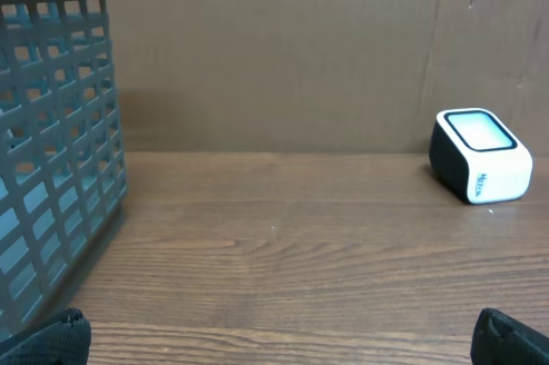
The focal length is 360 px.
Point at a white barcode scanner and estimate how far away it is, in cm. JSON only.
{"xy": [480, 157], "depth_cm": 44.1}
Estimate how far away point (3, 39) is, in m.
0.217
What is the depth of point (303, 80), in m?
0.573
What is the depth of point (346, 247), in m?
0.395
